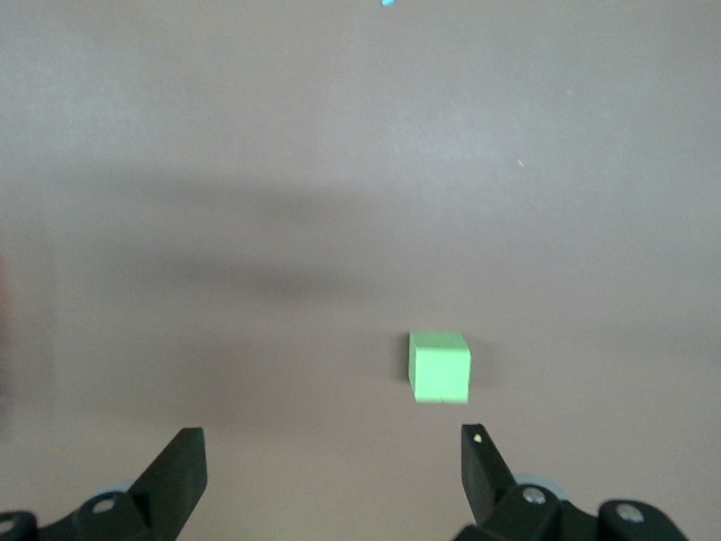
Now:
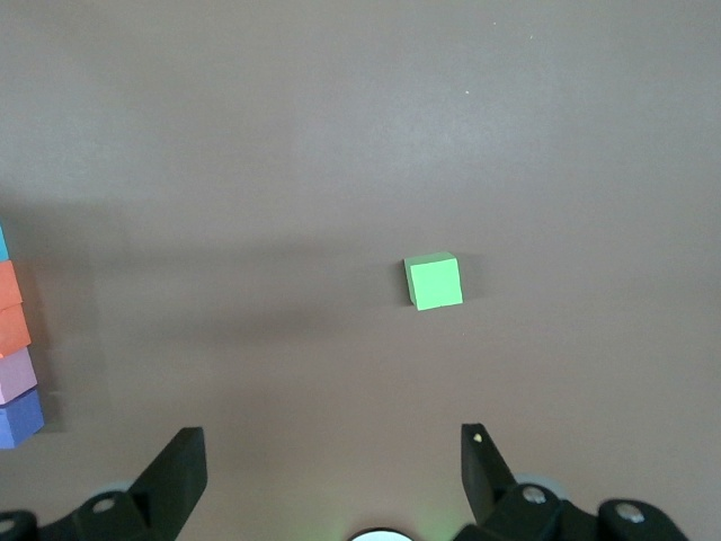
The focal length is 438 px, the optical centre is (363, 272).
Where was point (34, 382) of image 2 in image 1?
out of view
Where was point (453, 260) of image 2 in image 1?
[465, 353]
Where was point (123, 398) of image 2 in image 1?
[67, 416]
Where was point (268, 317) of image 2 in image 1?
[245, 363]
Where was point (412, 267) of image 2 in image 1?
[418, 350]
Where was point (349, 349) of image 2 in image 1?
[329, 415]
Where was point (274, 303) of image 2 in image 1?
[255, 350]
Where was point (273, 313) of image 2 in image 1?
[251, 360]
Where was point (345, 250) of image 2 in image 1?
[346, 309]
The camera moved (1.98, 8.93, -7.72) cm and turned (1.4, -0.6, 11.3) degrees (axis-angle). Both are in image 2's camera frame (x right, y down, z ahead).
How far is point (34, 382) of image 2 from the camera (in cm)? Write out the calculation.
Same point in image 1: out of view, so can't triangulate
Estimated depth ~ 63.0 cm
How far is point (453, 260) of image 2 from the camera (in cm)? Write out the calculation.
Same point in image 1: (465, 353)
Lens distortion: small
Corrected for the turn = (465, 353) rotated by (-1.4, 0.6, -11.3) degrees = (485, 342)
Disparity in y = 342 - 260 = 82 px
Pixels from centre = 342 - 272 = 70 px
Depth = (focal length * move down - pixels from centre * move ahead) / disparity = (438 * 8.93 - 70 * (-7.72)) / 82 = (3911.34 - (-540.4)) / 82 = 4451.74 / 82 = 54.3 cm
